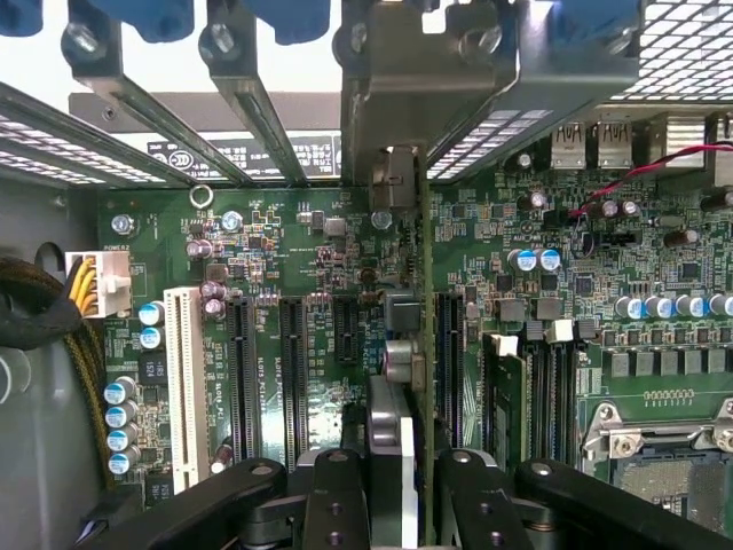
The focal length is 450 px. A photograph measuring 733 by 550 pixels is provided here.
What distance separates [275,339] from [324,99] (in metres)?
0.097

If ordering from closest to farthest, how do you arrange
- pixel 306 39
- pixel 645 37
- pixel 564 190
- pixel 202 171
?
pixel 306 39, pixel 645 37, pixel 202 171, pixel 564 190

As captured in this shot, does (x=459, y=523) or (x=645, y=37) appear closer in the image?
(x=459, y=523)

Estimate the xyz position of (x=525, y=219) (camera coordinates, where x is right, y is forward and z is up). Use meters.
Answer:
(0.064, 0.181, 0.025)

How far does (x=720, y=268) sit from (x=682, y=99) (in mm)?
84

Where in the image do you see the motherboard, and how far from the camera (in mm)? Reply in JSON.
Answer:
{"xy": [641, 288], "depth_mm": 185}

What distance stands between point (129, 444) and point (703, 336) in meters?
0.236

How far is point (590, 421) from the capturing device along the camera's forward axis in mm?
188

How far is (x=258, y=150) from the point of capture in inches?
6.88

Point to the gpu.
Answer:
(423, 345)

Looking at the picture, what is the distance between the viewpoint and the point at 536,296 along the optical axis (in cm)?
18.3

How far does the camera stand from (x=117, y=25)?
65mm

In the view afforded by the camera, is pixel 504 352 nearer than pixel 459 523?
No

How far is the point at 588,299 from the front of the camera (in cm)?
18.4

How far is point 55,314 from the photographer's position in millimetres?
130

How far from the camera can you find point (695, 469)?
18.9 cm

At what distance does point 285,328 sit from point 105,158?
0.085 m

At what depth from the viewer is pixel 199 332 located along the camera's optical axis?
173 millimetres

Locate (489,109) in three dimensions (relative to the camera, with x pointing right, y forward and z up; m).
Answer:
(0.023, 0.085, 0.032)
